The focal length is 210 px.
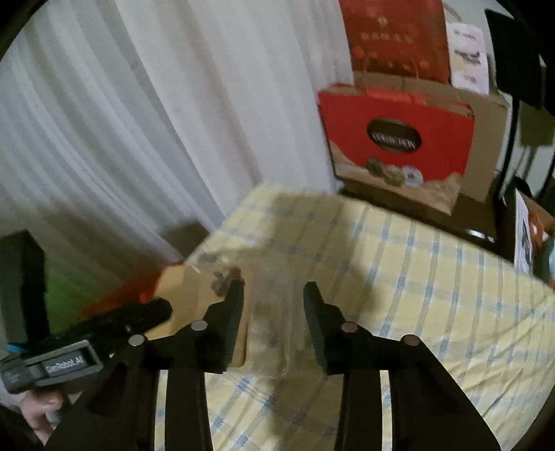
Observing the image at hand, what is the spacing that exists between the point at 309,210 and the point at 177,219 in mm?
257

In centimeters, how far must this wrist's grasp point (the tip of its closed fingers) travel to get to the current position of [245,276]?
3.0

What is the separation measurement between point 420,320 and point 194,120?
0.299m

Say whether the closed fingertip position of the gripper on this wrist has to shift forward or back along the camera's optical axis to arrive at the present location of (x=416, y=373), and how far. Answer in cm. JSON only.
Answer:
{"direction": "back", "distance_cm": 8.6}

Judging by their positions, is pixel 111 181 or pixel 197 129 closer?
pixel 197 129

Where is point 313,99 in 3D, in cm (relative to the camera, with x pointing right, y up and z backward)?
(6.4, 20.4, -28.6)

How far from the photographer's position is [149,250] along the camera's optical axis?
15.47 inches

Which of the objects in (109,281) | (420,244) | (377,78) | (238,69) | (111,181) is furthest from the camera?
(109,281)

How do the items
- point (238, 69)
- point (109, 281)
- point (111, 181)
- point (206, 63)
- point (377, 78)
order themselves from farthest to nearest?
point (109, 281) → point (377, 78) → point (111, 181) → point (238, 69) → point (206, 63)

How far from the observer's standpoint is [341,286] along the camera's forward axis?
178 millimetres

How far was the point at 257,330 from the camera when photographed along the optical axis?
0.175 metres

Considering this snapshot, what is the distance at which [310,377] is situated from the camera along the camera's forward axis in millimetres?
135

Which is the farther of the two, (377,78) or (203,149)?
(377,78)

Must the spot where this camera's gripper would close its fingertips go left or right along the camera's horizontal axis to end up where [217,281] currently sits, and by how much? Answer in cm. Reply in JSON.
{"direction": "left", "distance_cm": 4.3}

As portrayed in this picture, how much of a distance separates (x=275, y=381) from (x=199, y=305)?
0.087 meters

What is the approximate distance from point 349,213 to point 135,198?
0.331 metres

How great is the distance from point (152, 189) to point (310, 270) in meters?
0.292

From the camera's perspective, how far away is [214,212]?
346 millimetres

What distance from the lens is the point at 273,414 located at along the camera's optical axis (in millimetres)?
121

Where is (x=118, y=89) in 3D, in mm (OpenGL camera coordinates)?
(-185, 170, -164)

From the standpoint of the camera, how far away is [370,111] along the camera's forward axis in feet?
1.081

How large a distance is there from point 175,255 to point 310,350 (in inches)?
14.36

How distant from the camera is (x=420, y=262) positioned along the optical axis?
163 mm

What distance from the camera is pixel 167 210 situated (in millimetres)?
357

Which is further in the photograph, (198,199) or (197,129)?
(198,199)

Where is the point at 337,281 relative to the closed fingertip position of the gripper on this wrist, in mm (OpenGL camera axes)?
(58, -10, -53)

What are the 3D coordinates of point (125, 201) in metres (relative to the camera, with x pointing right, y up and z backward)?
(-0.251, 0.049, -0.300)
